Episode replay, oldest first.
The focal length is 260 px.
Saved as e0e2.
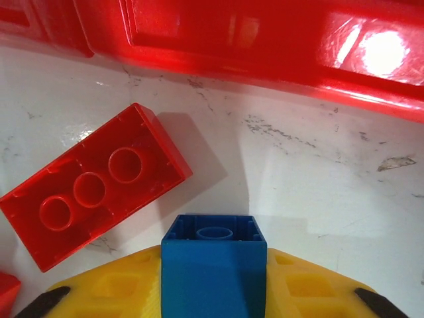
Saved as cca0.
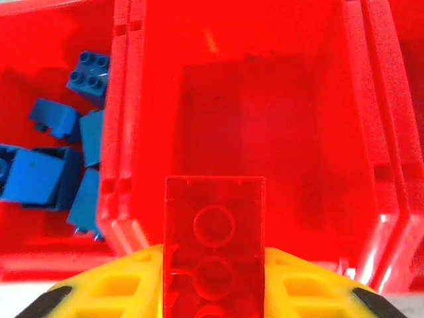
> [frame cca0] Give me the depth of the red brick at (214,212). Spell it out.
Eight centimetres
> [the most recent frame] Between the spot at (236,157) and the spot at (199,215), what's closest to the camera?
The spot at (199,215)
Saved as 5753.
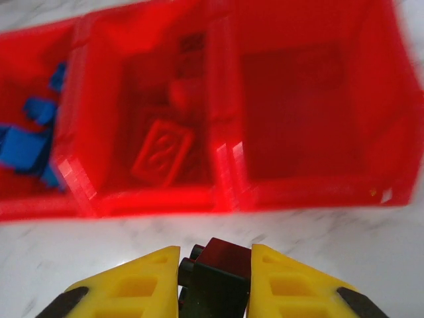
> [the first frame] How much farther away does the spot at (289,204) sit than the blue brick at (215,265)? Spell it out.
Three centimetres
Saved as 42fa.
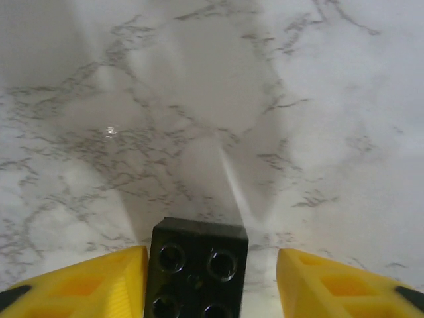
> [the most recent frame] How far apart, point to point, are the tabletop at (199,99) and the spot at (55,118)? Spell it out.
Six centimetres
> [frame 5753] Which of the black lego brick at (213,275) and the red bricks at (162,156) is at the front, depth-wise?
The black lego brick
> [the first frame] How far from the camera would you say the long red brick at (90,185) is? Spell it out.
Nine centimetres
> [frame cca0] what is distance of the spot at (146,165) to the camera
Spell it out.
Fourteen centimetres
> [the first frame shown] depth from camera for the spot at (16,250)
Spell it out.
Twelve centimetres
